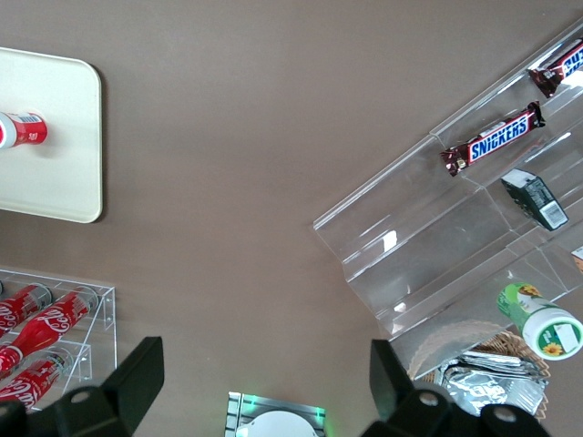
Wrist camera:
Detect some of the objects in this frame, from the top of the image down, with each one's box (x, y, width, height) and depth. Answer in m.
1. clear plastic bin: [314, 19, 269, 355]; 0.604 m
2. chocolate bar: [440, 101, 105, 75]; 0.505 m

